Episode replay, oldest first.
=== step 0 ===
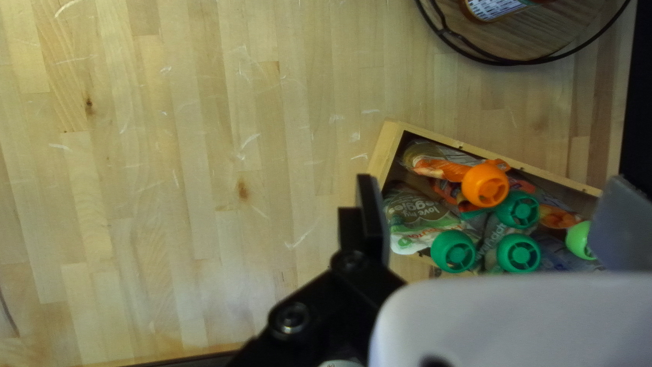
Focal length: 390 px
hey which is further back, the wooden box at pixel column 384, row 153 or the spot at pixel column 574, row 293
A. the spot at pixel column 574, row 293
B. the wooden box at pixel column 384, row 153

B. the wooden box at pixel column 384, row 153

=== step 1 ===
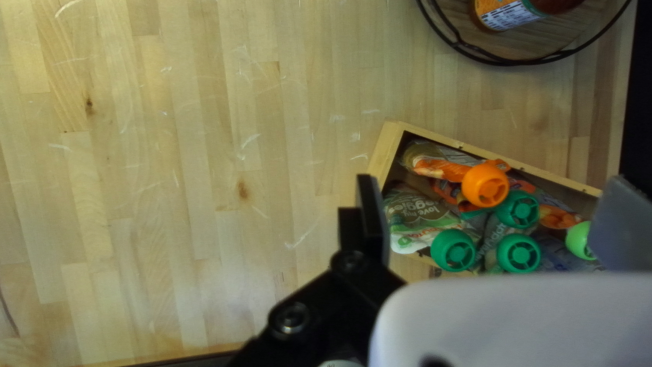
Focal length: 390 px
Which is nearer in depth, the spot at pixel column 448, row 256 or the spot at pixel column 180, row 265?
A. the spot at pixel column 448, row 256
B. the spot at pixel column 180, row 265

A. the spot at pixel column 448, row 256

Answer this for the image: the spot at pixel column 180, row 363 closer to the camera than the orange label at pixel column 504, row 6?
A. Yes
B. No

B. No

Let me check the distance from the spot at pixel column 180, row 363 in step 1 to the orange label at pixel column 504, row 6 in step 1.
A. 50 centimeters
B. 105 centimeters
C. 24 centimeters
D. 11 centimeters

A. 50 centimeters

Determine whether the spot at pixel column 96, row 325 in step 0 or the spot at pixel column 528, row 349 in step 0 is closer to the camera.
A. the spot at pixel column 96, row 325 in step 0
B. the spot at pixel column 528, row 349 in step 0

B. the spot at pixel column 528, row 349 in step 0

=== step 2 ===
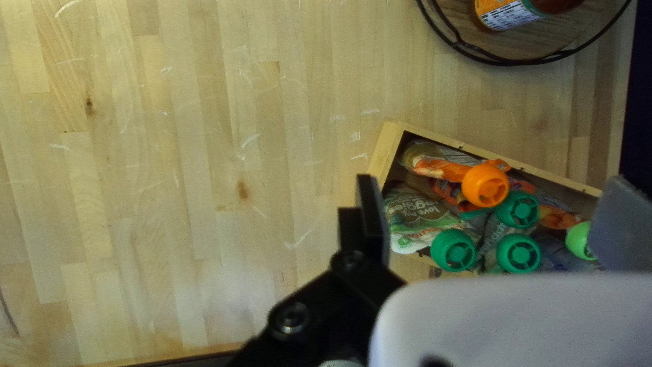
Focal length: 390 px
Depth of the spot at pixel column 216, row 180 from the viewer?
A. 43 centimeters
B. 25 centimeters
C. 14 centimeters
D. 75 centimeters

A. 43 centimeters

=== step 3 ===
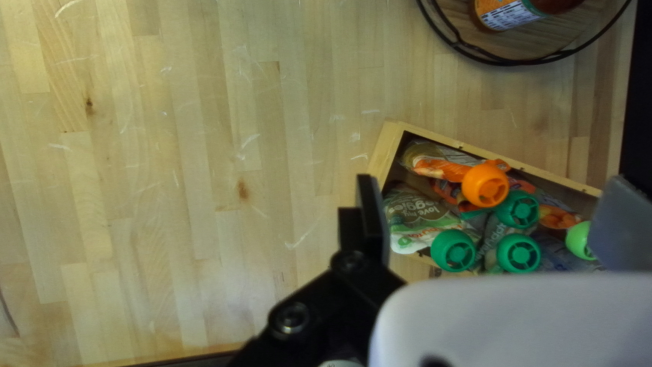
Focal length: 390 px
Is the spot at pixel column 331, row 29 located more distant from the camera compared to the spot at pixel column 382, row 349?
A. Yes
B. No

A. Yes

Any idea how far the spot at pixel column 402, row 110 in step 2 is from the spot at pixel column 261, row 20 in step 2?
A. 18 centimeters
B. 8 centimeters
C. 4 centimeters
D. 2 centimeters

A. 18 centimeters

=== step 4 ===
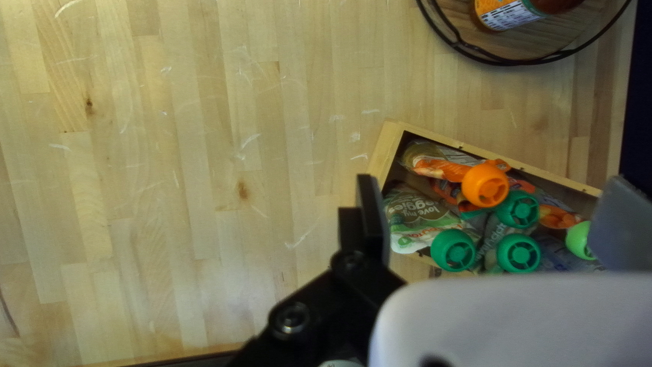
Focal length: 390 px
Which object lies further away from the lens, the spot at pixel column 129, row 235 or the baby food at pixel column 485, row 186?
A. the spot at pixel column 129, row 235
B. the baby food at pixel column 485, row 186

A. the spot at pixel column 129, row 235

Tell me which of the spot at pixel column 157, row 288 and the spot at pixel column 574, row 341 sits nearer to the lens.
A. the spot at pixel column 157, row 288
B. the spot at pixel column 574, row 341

B. the spot at pixel column 574, row 341

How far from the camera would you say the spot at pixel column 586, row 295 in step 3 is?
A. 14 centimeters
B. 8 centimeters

B. 8 centimeters

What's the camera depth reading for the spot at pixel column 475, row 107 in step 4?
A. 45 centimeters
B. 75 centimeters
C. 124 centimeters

A. 45 centimeters

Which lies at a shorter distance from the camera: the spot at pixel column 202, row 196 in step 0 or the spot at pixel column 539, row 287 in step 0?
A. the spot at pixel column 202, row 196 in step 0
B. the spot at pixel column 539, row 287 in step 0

B. the spot at pixel column 539, row 287 in step 0

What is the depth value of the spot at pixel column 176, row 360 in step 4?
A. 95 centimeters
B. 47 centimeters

B. 47 centimeters

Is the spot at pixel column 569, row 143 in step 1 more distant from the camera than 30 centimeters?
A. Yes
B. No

A. Yes

